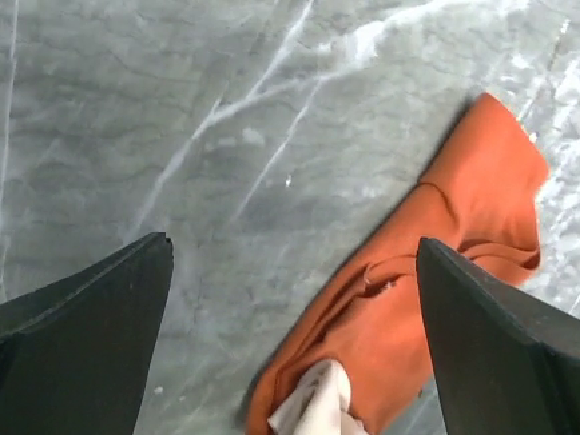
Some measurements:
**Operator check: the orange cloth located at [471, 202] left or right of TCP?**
right

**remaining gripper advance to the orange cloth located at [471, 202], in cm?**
~6 centimetres

